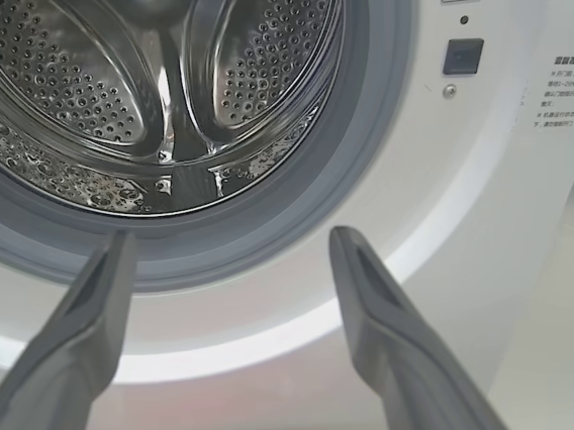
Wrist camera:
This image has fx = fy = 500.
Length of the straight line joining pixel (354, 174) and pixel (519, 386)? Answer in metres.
Around 0.658 metres, point to point.
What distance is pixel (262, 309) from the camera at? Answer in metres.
Depth: 0.392 metres.
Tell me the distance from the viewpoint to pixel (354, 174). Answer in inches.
Approximately 13.8 inches.
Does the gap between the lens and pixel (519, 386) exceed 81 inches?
Nope
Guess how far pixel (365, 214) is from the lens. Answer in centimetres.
It's roughly 36.7 centimetres from the lens.
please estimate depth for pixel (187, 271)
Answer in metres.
It's roughly 0.379 metres from the lens.
